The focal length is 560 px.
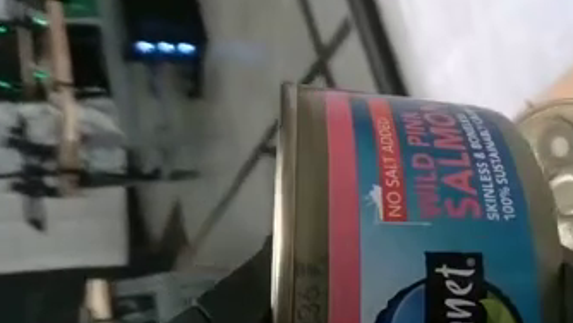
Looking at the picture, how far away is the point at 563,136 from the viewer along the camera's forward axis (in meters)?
0.151

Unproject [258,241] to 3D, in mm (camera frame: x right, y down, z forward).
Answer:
(-143, 433, 3063)

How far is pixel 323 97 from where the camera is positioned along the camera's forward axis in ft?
0.308

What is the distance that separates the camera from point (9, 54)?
376.7 centimetres

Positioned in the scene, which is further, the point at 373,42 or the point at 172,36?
the point at 172,36

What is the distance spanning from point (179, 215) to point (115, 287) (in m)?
1.598

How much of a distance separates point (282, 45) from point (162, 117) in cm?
151.6

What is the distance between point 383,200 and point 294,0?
8.130 feet

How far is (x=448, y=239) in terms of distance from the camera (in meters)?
0.077

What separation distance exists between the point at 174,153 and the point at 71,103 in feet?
2.374

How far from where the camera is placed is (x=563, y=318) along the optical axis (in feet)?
0.255

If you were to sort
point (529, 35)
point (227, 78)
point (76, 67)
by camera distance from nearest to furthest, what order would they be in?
point (529, 35), point (227, 78), point (76, 67)

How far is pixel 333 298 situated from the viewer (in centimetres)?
7.4

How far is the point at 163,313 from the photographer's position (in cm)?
295.0

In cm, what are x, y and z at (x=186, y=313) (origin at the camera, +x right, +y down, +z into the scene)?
(-1.3, 2.0, 7.4)

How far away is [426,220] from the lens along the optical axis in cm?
7.8

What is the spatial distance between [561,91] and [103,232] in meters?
4.150

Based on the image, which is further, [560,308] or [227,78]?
[227,78]

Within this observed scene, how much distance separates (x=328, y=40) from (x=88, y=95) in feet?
6.726

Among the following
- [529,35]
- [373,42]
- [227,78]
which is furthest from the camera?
[227,78]

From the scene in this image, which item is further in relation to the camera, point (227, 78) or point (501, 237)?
point (227, 78)

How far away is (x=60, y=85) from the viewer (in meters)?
3.458

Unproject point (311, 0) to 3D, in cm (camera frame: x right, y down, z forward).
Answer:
(11.0, -66.7, 232.0)
